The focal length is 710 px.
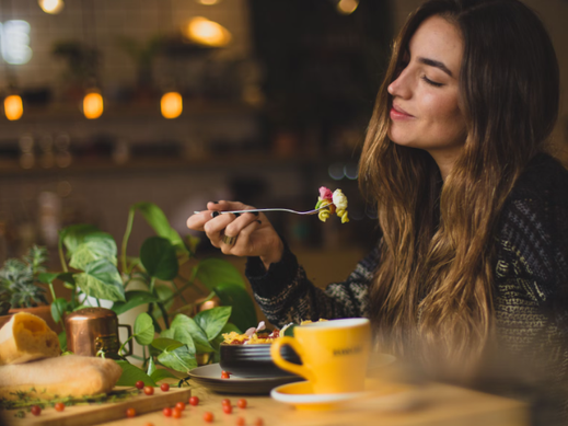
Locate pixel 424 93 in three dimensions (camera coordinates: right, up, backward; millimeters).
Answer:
(266, 226, -1352)

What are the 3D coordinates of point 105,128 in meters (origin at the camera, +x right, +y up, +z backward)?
(-1.23, 0.58, -4.90)

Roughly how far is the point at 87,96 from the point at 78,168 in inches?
21.6

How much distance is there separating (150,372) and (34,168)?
3808 millimetres

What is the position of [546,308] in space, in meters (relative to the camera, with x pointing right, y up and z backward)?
(0.44, -0.16, -1.19)

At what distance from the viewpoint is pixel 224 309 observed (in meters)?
1.08

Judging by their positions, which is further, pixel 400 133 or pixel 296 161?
pixel 296 161

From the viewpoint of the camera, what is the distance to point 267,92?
196 inches

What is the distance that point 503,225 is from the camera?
4.05 feet

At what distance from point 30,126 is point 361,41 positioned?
242 centimetres

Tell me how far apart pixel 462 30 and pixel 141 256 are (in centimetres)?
72

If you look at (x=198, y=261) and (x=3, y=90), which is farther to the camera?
(x=3, y=90)

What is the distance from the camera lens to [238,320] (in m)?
1.23

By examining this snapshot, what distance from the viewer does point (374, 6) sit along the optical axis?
17.2 feet

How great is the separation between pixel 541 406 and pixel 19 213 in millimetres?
4356

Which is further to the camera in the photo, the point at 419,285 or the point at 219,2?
the point at 219,2

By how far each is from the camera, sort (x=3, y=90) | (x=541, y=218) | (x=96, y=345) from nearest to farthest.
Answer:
(x=96, y=345)
(x=541, y=218)
(x=3, y=90)

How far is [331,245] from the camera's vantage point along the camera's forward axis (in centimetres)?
484

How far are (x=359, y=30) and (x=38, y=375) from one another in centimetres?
485

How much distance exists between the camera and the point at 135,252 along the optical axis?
4757 mm

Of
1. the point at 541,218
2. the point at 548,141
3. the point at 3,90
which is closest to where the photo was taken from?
the point at 541,218

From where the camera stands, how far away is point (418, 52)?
1.39 m

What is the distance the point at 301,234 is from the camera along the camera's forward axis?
485cm
